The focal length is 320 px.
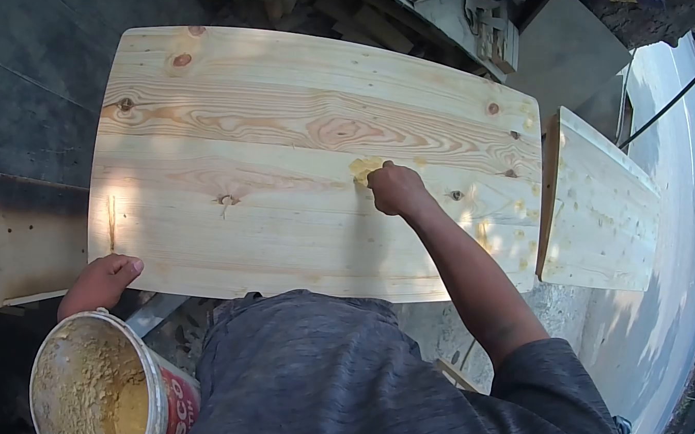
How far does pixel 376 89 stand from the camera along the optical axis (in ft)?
2.235

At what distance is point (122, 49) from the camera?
1.671 ft

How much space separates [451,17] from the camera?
0.918 meters

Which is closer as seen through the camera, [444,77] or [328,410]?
[328,410]

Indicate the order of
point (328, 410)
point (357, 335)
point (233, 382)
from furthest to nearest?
point (357, 335) > point (233, 382) > point (328, 410)

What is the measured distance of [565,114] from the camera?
0.885 m

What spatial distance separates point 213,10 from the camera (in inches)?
46.55

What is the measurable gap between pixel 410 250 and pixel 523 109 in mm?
565

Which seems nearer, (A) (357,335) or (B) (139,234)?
(A) (357,335)

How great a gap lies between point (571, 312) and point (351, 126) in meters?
2.679

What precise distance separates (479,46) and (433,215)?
89.1 cm

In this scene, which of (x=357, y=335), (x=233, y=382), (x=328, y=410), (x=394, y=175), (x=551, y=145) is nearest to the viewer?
(x=328, y=410)

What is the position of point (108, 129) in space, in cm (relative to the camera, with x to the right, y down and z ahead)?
(-51.5, -18.5, 52.2)

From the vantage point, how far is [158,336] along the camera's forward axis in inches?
50.16

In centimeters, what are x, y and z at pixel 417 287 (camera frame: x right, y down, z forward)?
(16.5, 16.6, 72.5)

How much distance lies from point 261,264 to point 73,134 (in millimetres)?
695

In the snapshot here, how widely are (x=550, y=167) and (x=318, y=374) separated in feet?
3.354

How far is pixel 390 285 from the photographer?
70.8 cm

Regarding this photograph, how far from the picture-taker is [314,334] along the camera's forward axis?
0.325 m

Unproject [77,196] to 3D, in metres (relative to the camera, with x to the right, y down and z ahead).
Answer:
(-0.706, -0.046, 0.607)

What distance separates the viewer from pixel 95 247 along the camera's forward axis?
0.518m

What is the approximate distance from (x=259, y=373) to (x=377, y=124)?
1.876 feet

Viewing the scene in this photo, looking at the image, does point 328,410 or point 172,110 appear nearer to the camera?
point 328,410
